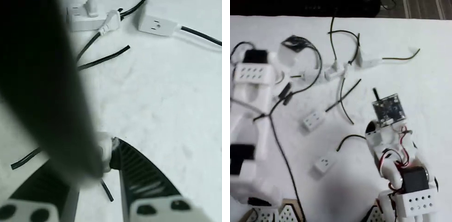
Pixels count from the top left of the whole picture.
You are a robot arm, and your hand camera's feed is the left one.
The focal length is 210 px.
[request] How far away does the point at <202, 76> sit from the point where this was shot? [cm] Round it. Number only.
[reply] 28
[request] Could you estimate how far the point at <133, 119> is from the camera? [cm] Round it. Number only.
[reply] 24
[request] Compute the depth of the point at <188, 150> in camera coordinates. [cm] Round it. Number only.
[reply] 24
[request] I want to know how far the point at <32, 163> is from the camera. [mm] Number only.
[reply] 211
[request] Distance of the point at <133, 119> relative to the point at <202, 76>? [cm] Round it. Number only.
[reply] 12
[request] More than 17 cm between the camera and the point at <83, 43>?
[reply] Yep.
